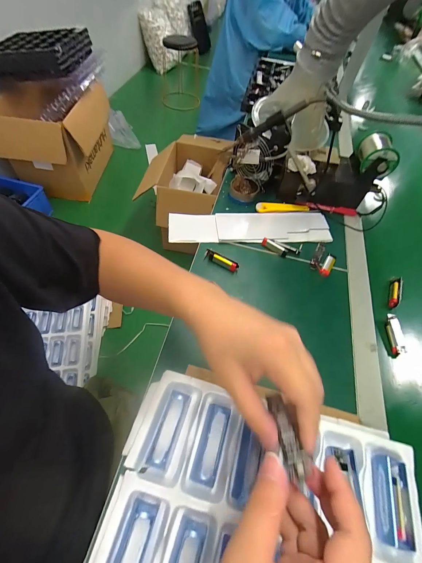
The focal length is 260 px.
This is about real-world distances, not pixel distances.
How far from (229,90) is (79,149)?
861 mm

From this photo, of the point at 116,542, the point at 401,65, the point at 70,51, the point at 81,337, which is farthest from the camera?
the point at 401,65

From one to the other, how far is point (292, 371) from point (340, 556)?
10.3 centimetres

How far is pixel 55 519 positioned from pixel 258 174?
681mm

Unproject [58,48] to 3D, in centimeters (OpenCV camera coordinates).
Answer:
(-76.6, -116.8, 131.4)

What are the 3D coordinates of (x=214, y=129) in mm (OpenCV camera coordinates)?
(24, -1039, 1788)

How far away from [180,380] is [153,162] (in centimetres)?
125.1

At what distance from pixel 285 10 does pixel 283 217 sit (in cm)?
133.9

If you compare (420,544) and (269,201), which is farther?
(269,201)

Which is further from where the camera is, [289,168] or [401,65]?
[401,65]

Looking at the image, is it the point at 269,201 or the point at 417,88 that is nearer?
the point at 269,201

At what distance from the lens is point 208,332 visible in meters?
0.246

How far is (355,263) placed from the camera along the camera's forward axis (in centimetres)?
52.7

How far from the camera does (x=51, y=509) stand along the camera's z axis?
11.24 inches

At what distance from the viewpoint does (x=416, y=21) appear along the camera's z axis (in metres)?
1.726

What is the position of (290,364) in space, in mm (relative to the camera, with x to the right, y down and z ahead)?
(60, 63, 197)

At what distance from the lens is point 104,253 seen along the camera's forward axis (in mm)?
357

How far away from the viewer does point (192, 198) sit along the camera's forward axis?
1130 mm

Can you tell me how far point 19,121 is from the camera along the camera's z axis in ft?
4.243

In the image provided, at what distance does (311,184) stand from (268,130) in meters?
0.148

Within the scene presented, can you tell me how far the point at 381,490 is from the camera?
11.44 inches

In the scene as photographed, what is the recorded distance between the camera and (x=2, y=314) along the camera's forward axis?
0.743 ft

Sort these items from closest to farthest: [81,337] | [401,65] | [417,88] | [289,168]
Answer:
[289,168], [81,337], [417,88], [401,65]
